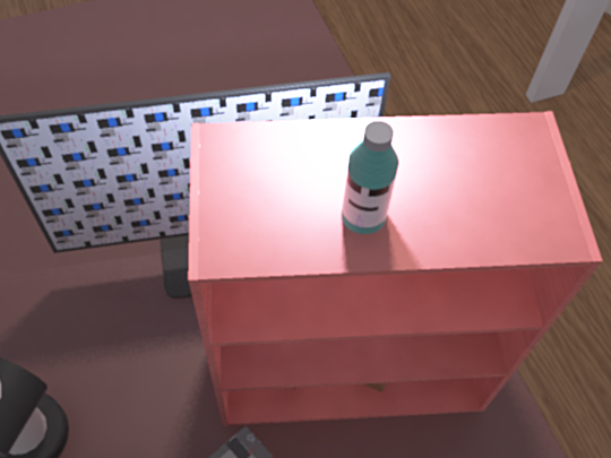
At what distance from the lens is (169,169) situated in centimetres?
114.9

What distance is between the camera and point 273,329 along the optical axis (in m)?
0.94

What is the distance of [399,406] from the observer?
4.103 ft

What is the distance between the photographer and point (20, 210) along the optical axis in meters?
1.46

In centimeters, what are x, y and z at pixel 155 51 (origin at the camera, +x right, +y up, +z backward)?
(-36.9, 43.7, -172.5)

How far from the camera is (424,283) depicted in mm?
981

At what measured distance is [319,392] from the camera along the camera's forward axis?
1260 mm

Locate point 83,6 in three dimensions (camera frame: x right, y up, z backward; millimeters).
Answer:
(-572, 573, -1804)

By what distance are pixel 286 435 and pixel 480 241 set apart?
593mm

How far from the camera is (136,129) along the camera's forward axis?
105.6 cm

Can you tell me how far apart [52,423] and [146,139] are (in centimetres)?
52.0

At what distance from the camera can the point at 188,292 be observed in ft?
4.46

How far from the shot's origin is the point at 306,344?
1118 millimetres

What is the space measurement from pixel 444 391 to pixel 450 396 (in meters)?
0.01

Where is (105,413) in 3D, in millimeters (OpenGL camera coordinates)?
(-356, -329, -1237)

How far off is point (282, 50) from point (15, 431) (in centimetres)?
108.9
